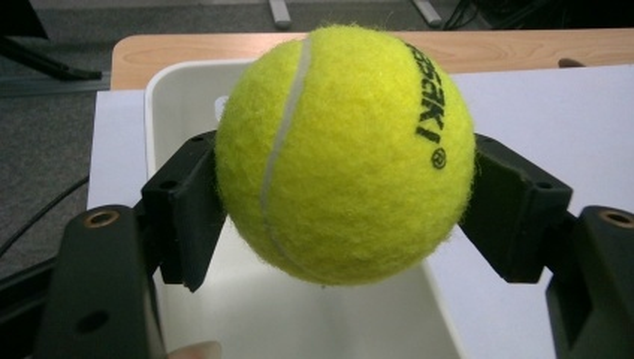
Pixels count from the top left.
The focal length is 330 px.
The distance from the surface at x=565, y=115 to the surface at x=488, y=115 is 0.094 m.
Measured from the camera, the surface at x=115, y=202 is 0.213 m away.
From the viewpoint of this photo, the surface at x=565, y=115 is 0.333 m away.
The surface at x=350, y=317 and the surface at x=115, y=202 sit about 0.167 m from each other.
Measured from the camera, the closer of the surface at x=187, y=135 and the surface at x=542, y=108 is the surface at x=187, y=135.
